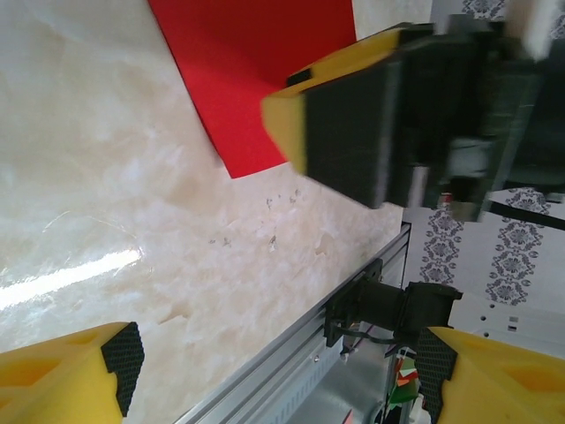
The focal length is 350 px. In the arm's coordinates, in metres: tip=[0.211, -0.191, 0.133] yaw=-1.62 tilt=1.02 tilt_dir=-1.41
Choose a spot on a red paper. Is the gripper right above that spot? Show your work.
Red paper: pixel (214, 57)
Spot straight below the gripper: (54, 250)
Offset right in the image ≈ 0.097 m
Offset up in the image ≈ 0.091 m
Image right, in the arm's axes = (cos(yaw), sin(yaw)) = (cos(-1.62), sin(-1.62)) = (-0.049, -0.999)
Image up, in the arm's axes = (-sin(yaw), cos(yaw)) = (0.999, -0.049)
Move = offset right × image right + offset up × image up = 0.097 × (-0.049, -0.999) + 0.091 × (0.999, -0.049) = (0.086, -0.101) m
New position = tip + move = (0.211, -0.191) + (0.086, -0.101) = (0.297, -0.292) m
Length of the move = √(0.086² + (-0.101)²) = 0.133 m
Lined up (within 0.02 m)? 0.133 ≥ 0.02, so no
